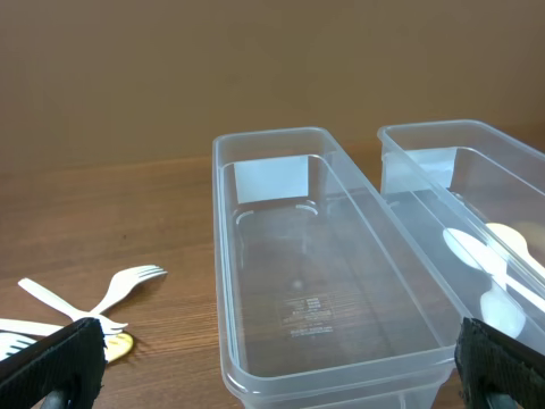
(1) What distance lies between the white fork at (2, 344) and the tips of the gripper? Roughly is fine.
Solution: 30 centimetres
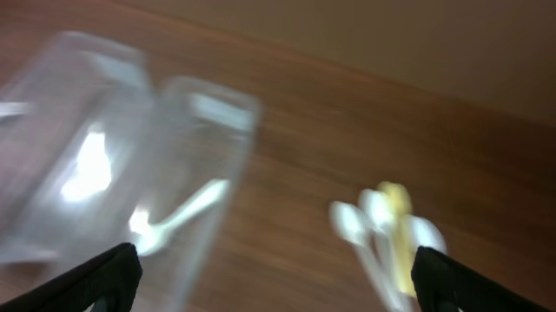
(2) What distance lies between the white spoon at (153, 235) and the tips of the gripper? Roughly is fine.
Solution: 36 centimetres
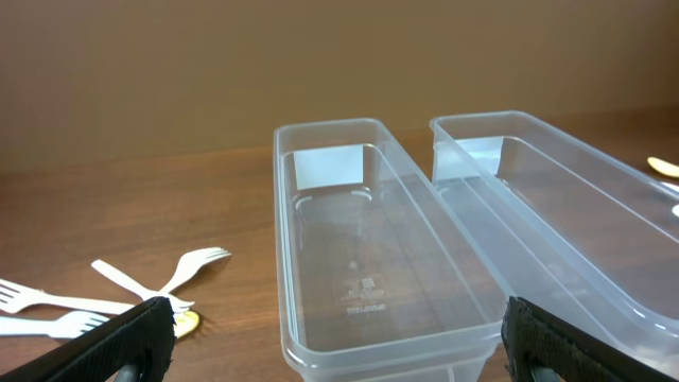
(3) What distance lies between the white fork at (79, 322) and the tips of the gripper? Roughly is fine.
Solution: 30 centimetres
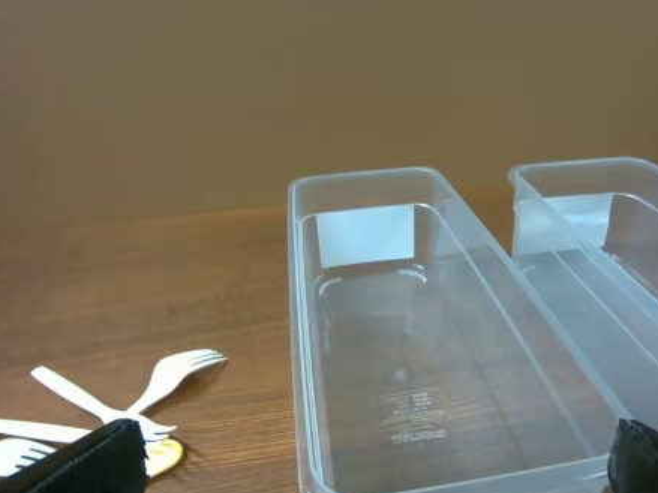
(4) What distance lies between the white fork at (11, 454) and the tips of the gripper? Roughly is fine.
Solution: 30 centimetres
